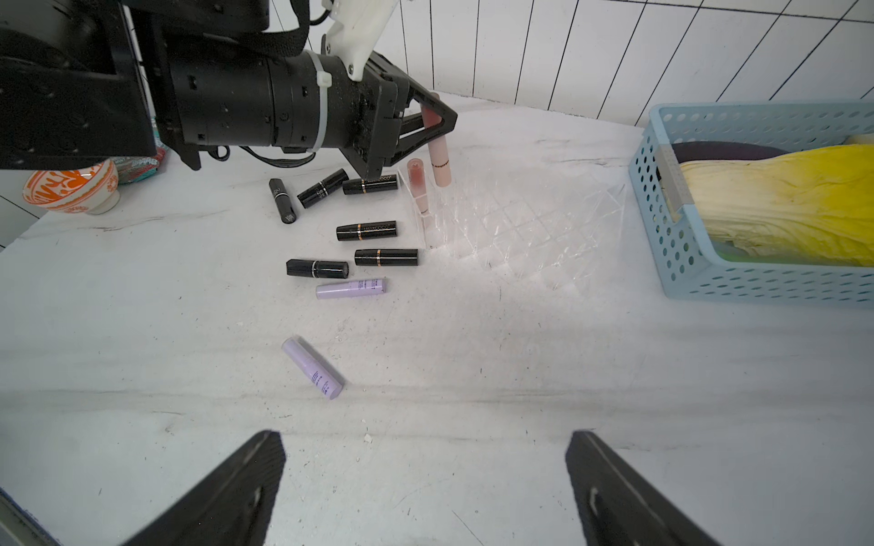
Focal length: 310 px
<question>If the hand keeps moving straight where it points, how far until the fingertips are level with the cabbage seen at [779, 199]? Tell me briefly.</question>
<answer>239 millimetres from the fingertips.</answer>
<question>Need the vertical delta between the gripper's pointing axis and the cabbage seen at [779, 199] in end-effector coordinates. Tell me briefly.</question>
<answer>Estimate: 15 millimetres up.</answer>
<question>Is the light-blue basket seen at [676, 245] leftwards compared to the claw?</question>
<answer>no</answer>
<question>Determine if the end effector, advanced 100 millimetres along its pointing direction, would still be short of the light-blue basket seen at [676, 245].</question>
<answer>yes</answer>
<question>Operator check: the cabbage seen at [779, 199] left or right of TCP? Tell me briefly.</question>
<answer>Right, that's it.</answer>
